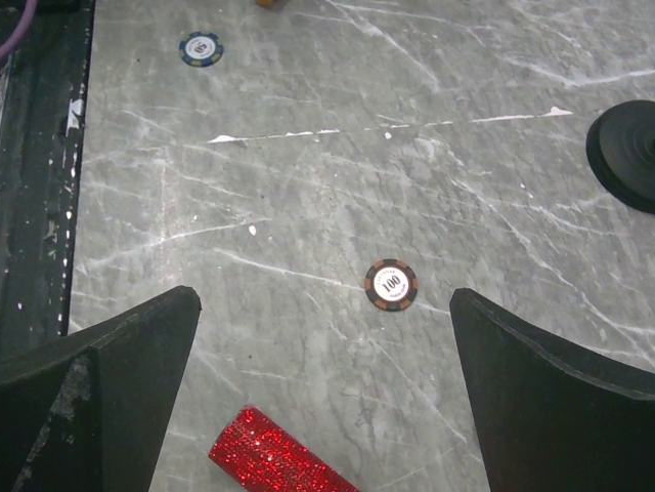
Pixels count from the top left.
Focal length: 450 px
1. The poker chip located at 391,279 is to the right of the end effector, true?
yep
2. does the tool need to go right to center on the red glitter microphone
nope
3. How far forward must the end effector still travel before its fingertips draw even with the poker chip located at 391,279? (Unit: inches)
4.5
